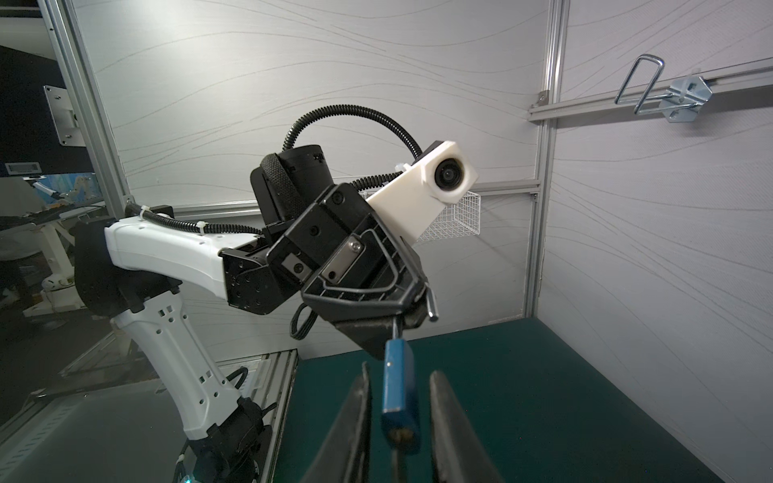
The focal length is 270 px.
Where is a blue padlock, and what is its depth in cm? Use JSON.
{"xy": [401, 401], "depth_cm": 7.7}
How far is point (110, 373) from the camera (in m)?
0.70
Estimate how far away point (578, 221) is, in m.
0.69
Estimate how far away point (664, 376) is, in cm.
52.0
